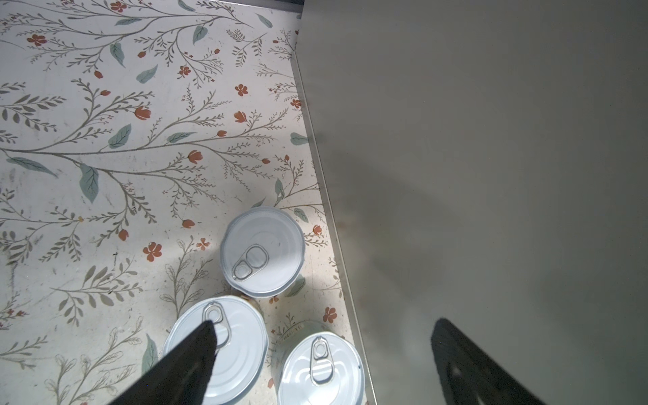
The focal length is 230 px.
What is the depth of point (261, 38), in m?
0.340
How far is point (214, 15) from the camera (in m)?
0.327
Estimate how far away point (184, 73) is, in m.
0.290
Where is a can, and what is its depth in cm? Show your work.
Pixel: (264, 243)
Edges: (224, 236), (301, 268)
Span in pixels = √((301 - 224)² + (268 - 236)²) = 83 px
Real span ≈ 7.3 cm
Depth = focal length × real span / span in pixels = 230 × 7.3 / 83 = 20.2 cm
